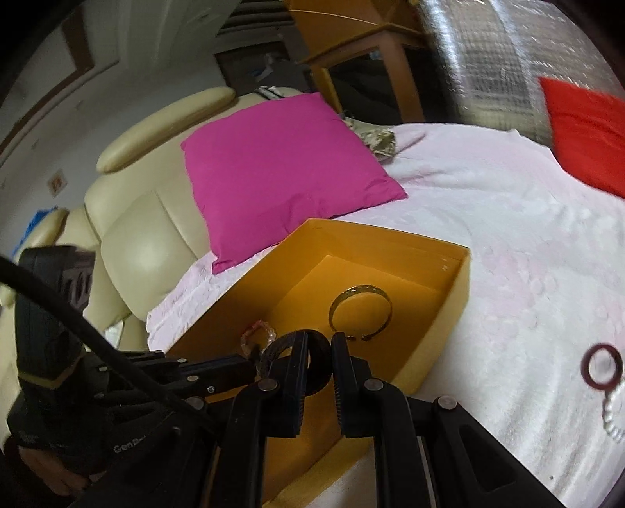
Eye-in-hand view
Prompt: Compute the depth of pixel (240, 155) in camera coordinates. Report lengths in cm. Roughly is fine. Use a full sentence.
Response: Looking through the camera, pixel (240, 155) is about 40 cm away.

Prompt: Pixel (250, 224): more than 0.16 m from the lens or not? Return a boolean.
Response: True

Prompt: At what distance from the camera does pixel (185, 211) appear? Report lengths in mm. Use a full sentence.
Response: Pixel (185, 211) has a depth from the camera of 472 mm.

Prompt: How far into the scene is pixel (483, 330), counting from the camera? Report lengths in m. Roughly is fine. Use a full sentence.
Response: Pixel (483, 330) appears at a camera distance of 0.17 m.

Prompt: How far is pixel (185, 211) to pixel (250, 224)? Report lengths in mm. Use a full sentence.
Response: Measured point to point, pixel (185, 211) and pixel (250, 224) are 206 mm apart.

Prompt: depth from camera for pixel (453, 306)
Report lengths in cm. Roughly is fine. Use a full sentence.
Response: The depth of pixel (453, 306) is 15 cm.

